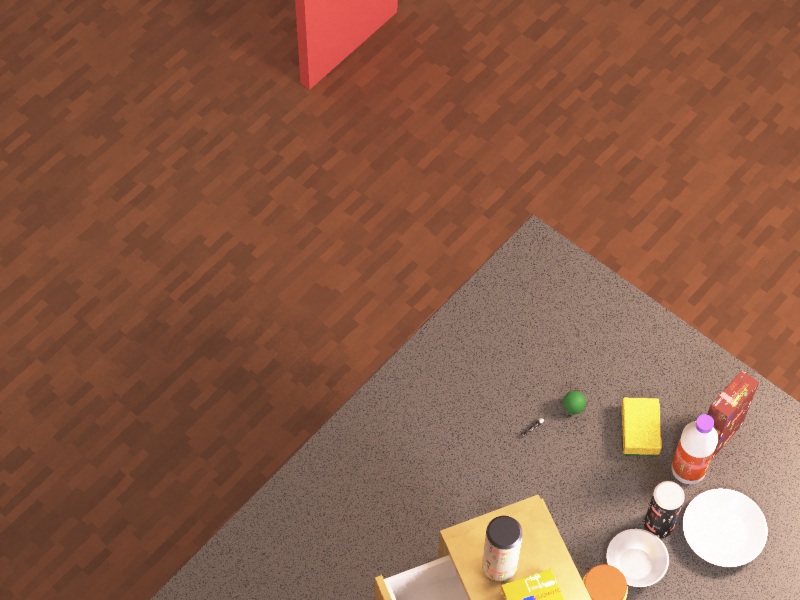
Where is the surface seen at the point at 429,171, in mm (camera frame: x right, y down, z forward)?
(72, -316, 4226)

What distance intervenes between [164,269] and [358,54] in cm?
79.2

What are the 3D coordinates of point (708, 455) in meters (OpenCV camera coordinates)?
(0.537, 0.271, 2.996)

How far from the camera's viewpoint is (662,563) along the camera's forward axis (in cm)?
299.2

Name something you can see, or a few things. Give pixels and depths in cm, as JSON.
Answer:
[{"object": "can", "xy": [501, 548], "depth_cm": 248.6}, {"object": "bottle", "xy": [695, 450], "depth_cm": 297.9}]

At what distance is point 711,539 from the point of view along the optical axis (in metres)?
3.032

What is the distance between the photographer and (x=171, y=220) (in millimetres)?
4146

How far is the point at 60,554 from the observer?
3705 mm

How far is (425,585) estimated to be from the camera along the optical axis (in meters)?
2.708

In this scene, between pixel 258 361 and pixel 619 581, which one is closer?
pixel 619 581

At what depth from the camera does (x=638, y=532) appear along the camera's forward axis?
3.013 meters

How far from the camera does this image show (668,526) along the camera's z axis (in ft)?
9.806

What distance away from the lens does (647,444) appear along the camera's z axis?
3.091 m

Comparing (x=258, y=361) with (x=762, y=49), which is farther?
(x=762, y=49)

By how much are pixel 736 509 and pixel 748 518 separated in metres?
0.026

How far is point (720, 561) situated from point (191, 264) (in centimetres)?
160.7

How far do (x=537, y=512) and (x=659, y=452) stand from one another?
518mm

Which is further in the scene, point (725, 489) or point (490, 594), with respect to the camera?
point (725, 489)
